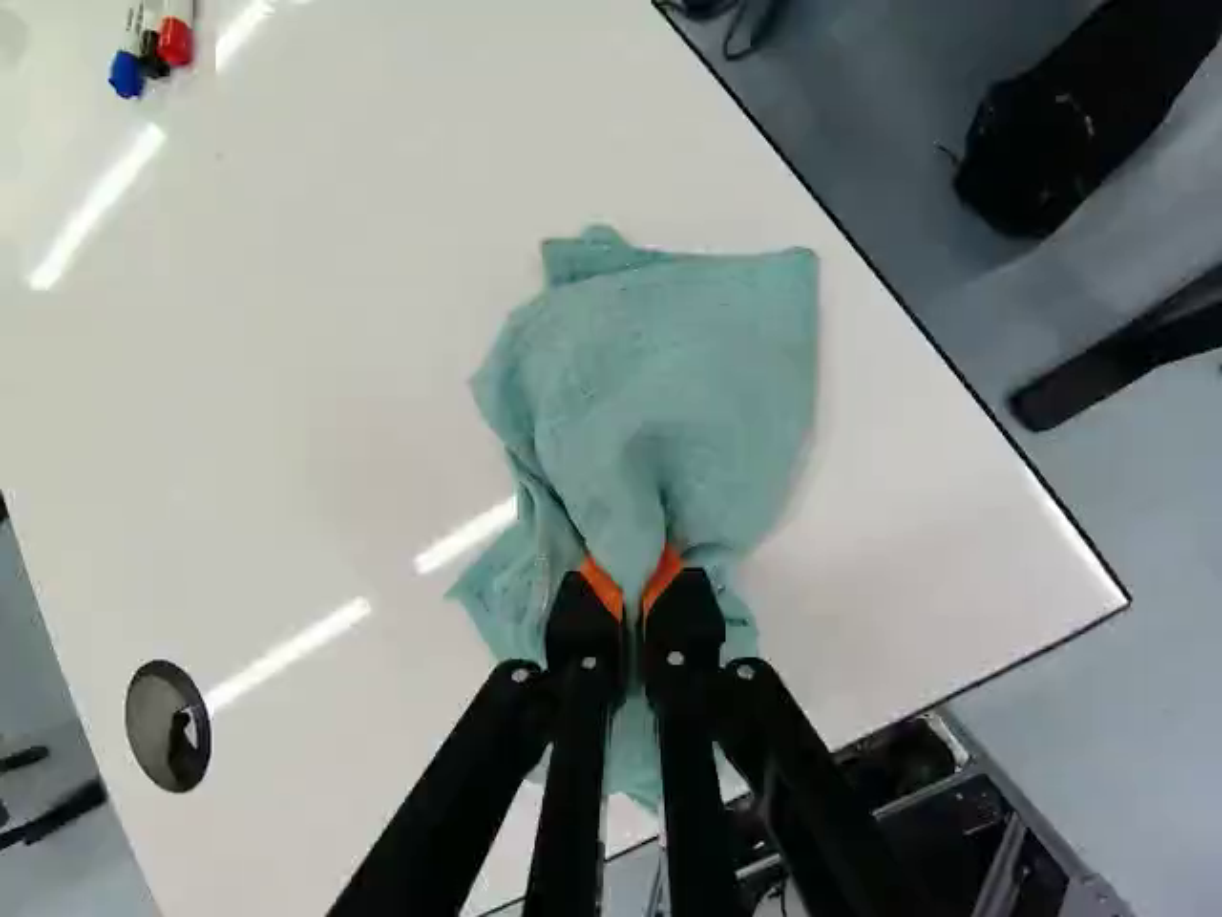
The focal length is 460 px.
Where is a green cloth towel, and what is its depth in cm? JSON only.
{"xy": [646, 390], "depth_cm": 17.5}
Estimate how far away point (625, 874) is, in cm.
99.2
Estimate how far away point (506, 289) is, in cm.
24.0
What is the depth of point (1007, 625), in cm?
17.9
